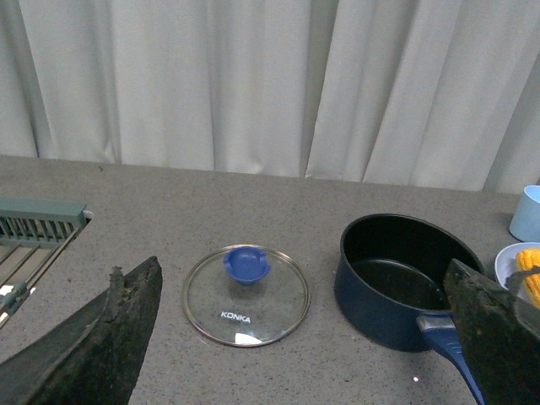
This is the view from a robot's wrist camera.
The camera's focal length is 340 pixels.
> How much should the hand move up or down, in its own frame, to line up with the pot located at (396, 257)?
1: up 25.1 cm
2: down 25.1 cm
2
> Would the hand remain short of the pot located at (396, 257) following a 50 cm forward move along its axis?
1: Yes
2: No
2
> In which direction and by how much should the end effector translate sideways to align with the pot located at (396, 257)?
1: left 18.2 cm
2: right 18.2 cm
2
